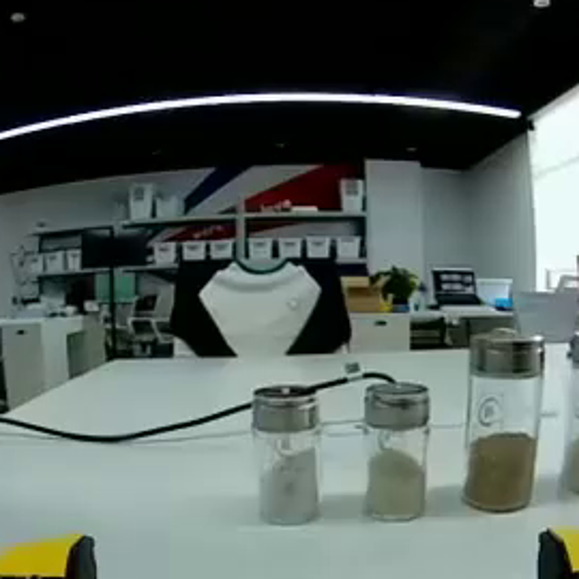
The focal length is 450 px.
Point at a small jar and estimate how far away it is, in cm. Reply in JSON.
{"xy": [395, 408], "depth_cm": 28.9}
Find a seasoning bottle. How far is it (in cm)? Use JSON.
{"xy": [505, 361], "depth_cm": 28.5}
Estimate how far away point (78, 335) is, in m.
3.420
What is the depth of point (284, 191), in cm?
516.6
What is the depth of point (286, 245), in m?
5.112
